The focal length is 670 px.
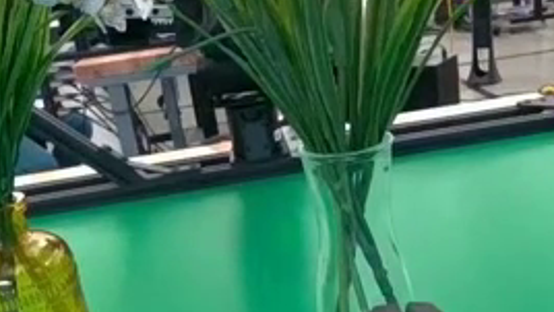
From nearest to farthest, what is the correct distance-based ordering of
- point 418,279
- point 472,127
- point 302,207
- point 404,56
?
point 404,56 < point 418,279 < point 302,207 < point 472,127

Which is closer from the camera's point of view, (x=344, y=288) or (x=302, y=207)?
(x=344, y=288)

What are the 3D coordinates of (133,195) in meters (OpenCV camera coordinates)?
(-0.155, 0.044, 0.744)

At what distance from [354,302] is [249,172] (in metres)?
0.408

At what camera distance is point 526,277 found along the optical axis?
446mm

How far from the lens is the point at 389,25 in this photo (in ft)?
0.961

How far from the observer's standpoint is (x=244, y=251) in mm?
558

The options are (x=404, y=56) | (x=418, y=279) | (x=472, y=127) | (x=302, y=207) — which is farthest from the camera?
(x=472, y=127)

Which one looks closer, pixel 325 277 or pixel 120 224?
pixel 325 277

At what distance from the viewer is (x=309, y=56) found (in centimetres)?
30.7

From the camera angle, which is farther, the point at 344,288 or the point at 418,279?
the point at 418,279

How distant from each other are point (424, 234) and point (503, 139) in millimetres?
248

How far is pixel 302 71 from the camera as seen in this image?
31.3cm

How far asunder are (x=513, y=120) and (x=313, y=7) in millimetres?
525

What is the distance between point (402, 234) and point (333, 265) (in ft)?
0.714

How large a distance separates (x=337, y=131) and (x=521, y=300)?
0.644 feet

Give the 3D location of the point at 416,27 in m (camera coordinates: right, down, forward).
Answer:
(0.061, -0.055, 0.293)

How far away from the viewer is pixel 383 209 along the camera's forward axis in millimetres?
329

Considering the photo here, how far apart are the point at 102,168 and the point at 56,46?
0.436m

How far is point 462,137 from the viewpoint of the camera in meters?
0.747

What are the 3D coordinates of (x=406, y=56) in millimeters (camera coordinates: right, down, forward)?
(58, -43, 299)

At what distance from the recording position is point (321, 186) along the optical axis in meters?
0.328

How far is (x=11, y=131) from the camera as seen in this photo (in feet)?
1.150
